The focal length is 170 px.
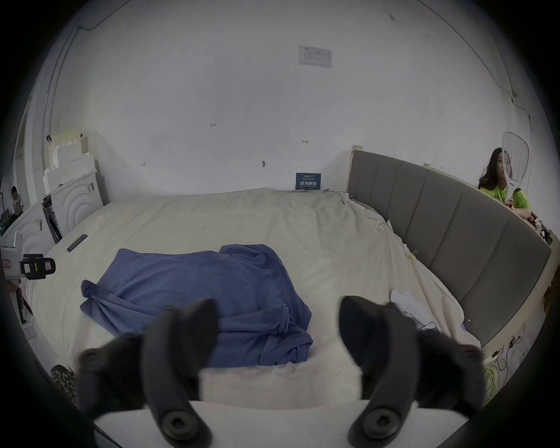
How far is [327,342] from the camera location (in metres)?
0.27

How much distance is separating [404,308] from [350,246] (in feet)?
0.88

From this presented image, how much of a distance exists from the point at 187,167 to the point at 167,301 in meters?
1.01

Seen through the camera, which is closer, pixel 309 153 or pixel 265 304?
pixel 265 304

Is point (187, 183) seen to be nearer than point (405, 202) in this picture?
No

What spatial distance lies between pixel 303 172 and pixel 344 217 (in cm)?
54.3

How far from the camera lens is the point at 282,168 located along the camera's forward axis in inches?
42.88

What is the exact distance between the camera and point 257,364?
22.5cm

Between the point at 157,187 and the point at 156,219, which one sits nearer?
the point at 156,219

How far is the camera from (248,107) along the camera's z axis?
87.9cm

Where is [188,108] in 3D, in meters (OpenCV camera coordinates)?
(-0.625, -0.786, 0.831)

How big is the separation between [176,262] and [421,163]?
1.83m

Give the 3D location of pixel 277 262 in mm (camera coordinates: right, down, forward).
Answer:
(-7, 104, 440)

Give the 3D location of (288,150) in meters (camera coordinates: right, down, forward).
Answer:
(0.057, -0.489, 1.035)

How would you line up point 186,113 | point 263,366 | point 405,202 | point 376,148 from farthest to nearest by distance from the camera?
point 376,148 → point 186,113 → point 405,202 → point 263,366

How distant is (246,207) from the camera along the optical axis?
2.648 ft

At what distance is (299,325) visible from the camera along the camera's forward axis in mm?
302

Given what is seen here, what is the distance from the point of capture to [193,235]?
0.58m

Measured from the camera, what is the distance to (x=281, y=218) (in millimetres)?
699

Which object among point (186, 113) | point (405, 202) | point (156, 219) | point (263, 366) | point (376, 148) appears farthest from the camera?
point (376, 148)

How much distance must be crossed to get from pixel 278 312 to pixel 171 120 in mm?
1310

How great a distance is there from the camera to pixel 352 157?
979mm

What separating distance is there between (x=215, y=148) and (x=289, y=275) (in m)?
0.98
